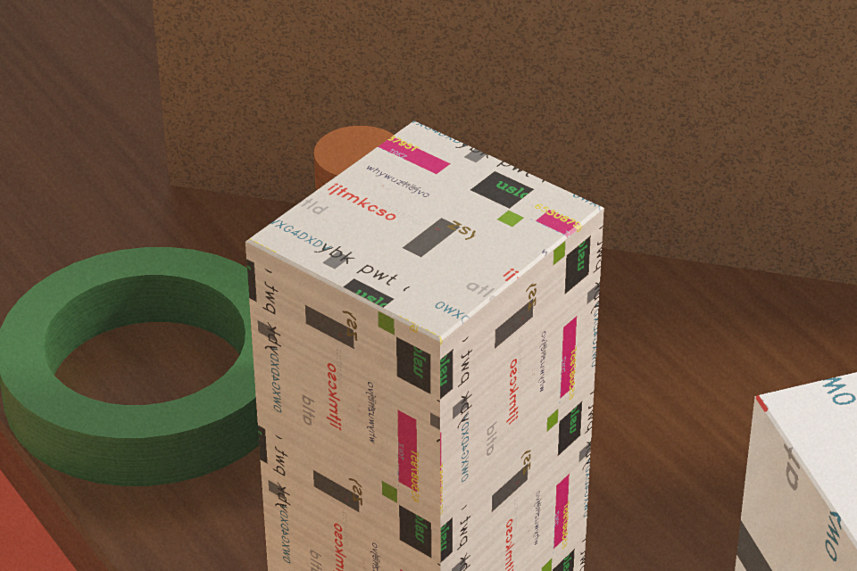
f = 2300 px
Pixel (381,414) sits sixty-two centimetres from the camera.
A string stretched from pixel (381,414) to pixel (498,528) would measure six centimetres.
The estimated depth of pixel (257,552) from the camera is eighty-one centimetres.
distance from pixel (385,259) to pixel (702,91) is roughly thirty-one centimetres
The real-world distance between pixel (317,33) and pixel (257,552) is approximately twenty-two centimetres.
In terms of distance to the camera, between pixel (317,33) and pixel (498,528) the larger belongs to pixel (317,33).
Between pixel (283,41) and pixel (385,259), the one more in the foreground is pixel (385,259).
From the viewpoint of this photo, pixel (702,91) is eighty-nine centimetres away.
